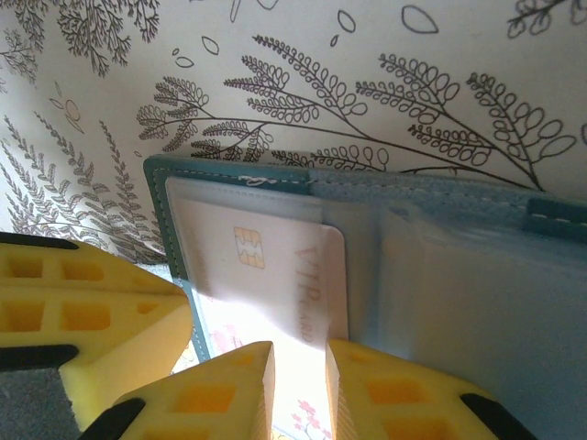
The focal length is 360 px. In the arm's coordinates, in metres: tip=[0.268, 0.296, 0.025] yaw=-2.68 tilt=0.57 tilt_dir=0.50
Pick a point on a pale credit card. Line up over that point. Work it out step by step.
Pale credit card: at (268, 274)
Going straight down, the gripper lands at: (311, 342)
Error right in the image ≈ -0.013 m
Error up in the image ≈ 0.017 m
Image right, in the arm's axes = (cos(yaw), sin(yaw)) = (cos(-2.68), sin(-2.68)) = (-0.895, -0.445)
Image up, in the arm's axes = (-sin(yaw), cos(yaw)) = (0.445, -0.895)
Move = error right × image right + error up × image up = -0.013 × (-0.895, -0.445) + 0.017 × (0.445, -0.895) = (0.019, -0.009) m
New position = tip + move = (0.268, 0.296) + (0.019, -0.009) = (0.287, 0.287) m
Length of the move = √(0.019² + (-0.009)²) = 0.021 m
Lined up before the move (within 0.02 m)? 0.021 ≥ 0.02, so no
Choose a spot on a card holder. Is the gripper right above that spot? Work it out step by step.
Card holder: at (465, 275)
Going straight down, the gripper lands at: (311, 342)
Error right in the image ≈ 0.033 m
Error up in the image ≈ 0.034 m
Image right, in the arm's axes = (cos(yaw), sin(yaw)) = (cos(-2.68), sin(-2.68)) = (-0.895, -0.445)
Image up, in the arm's axes = (-sin(yaw), cos(yaw)) = (0.445, -0.895)
Move = error right × image right + error up × image up = 0.033 × (-0.895, -0.445) + 0.034 × (0.445, -0.895) = (-0.014, -0.045) m
New position = tip + move = (0.268, 0.296) + (-0.014, -0.045) = (0.254, 0.251) m
Length of the move = √((-0.014)² + (-0.045)²) = 0.047 m
Lined up (within 0.02 m)? 0.047 ≥ 0.02, so no
